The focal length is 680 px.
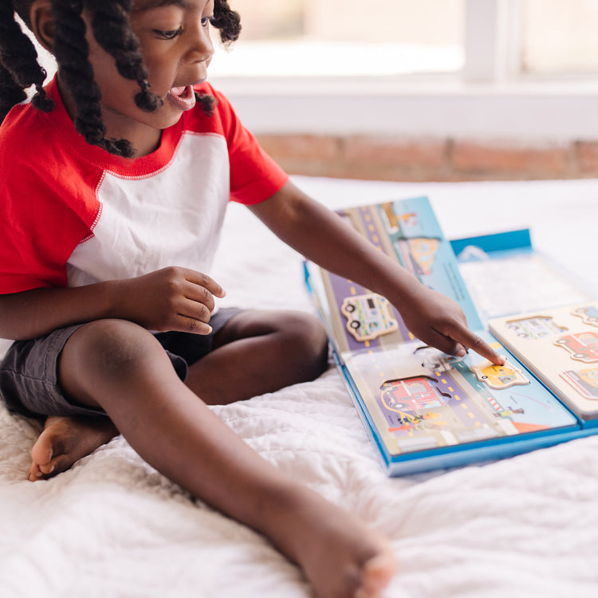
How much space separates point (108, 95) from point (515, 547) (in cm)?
53

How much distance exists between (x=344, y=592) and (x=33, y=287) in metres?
0.44

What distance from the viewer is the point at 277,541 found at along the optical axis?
0.48m

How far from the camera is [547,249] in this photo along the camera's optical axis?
3.43ft

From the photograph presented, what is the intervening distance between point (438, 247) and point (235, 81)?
45.5 inches

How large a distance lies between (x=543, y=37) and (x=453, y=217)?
69 cm

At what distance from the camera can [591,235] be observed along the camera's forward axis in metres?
1.07

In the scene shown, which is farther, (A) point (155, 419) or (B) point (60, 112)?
(B) point (60, 112)

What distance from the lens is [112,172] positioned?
2.30 ft

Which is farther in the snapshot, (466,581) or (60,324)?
(60,324)

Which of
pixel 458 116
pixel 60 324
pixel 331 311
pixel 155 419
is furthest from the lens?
pixel 458 116

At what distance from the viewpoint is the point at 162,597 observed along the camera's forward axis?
0.44 metres

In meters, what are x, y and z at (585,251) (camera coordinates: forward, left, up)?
(1.02, -0.43, 0.07)

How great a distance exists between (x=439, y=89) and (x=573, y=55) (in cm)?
33

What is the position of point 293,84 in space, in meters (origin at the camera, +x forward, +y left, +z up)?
(1.79, 0.02, 0.57)

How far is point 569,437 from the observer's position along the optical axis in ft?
1.92

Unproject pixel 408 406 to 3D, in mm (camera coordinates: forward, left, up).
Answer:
(638, -103, -101)

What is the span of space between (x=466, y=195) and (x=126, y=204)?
77 cm

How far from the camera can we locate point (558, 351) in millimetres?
700

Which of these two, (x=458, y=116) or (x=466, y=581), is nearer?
(x=466, y=581)

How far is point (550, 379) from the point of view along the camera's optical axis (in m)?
0.65

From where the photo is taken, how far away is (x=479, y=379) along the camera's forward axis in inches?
26.5

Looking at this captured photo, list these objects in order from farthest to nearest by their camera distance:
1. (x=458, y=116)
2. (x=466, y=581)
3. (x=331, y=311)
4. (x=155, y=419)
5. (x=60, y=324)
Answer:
(x=458, y=116) > (x=331, y=311) > (x=60, y=324) > (x=155, y=419) > (x=466, y=581)
